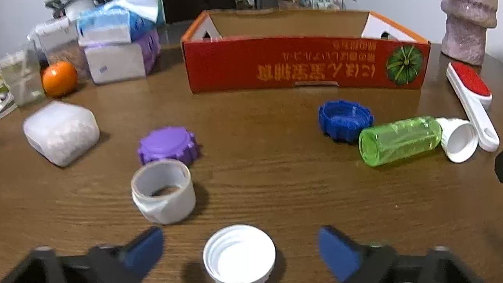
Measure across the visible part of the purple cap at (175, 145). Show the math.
Actual span ≈ 5.3 cm
Edges: (140, 145), (198, 146)
Span in the image = √((198 - 140)² + (146 - 145)²) = 58 px
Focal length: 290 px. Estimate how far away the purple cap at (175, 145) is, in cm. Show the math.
Distance = focal length · actual span / span in the image = 290 · 5.3 / 58 = 26.5 cm
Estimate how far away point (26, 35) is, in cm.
218.6
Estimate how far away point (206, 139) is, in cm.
28.5
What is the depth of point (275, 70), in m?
0.348
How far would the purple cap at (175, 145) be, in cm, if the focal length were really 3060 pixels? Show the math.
Distance = focal length · actual span / span in the image = 3060 · 5.3 / 58 = 279.6 cm
